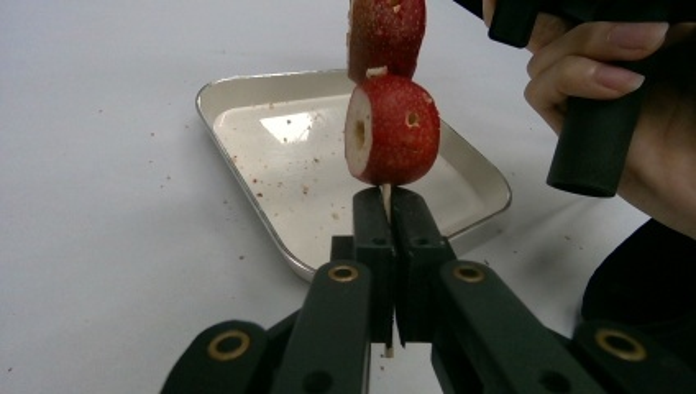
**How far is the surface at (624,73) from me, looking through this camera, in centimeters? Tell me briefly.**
Roughly 12.4 cm from the viewpoint.

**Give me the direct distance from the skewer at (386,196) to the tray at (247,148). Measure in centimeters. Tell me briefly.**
Best guess: 12.3 cm.

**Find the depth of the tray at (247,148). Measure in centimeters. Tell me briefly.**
Estimated at 19.9 cm.

